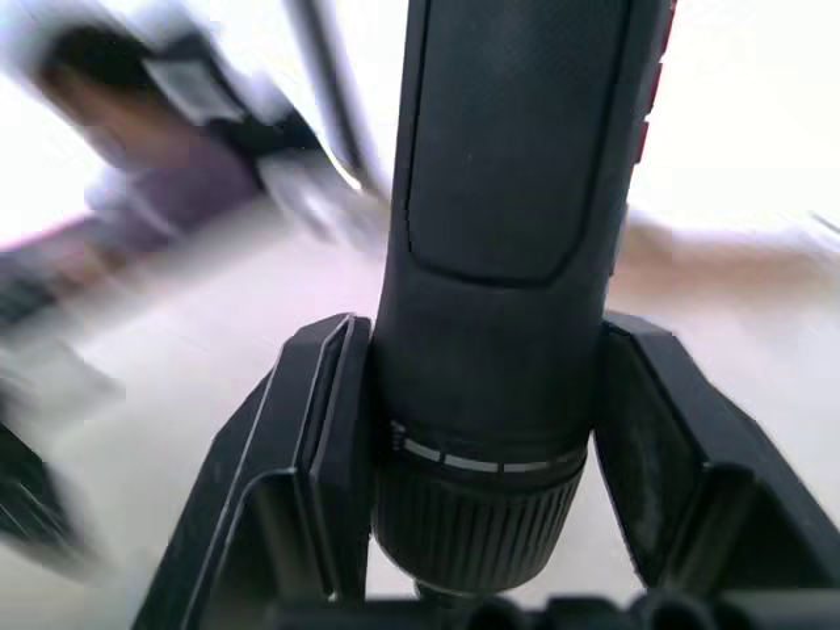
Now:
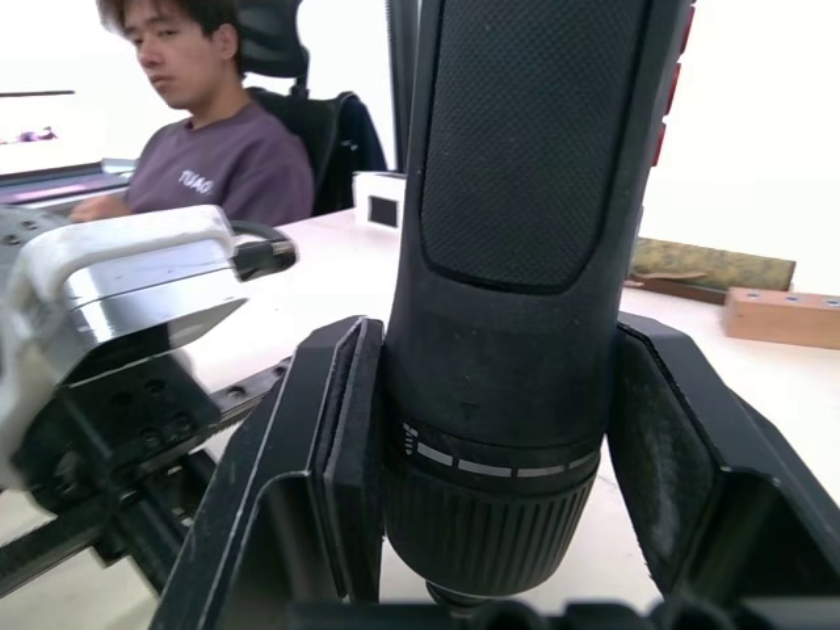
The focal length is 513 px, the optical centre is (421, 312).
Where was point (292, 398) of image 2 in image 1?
on the gripper
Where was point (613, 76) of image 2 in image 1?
on the gripper
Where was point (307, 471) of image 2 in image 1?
on the gripper
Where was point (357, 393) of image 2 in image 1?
on the gripper
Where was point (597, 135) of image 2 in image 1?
on the gripper
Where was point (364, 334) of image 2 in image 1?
on the gripper
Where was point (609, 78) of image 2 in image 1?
on the gripper
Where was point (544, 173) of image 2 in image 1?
on the gripper
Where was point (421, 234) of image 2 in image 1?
on the gripper
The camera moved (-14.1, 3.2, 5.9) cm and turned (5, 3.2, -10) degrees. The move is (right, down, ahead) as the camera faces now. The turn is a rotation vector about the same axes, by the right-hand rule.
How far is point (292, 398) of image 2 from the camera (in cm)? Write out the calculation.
Same point in image 1: it moves with the camera, so can't triangulate
Depth by eye ≈ 6.8 cm
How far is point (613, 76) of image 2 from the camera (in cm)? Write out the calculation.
Same point in image 1: it moves with the camera, so can't triangulate
Depth by eye ≈ 6.1 cm
